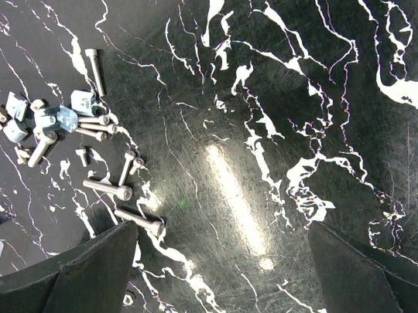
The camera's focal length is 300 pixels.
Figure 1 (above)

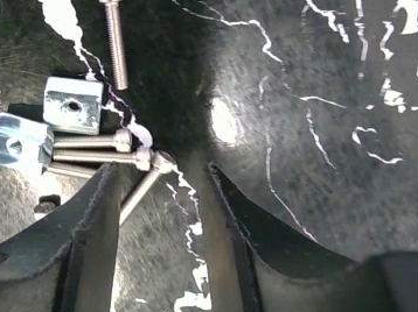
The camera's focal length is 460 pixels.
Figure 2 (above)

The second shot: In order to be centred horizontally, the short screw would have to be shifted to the right.
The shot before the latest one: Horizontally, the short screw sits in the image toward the left.
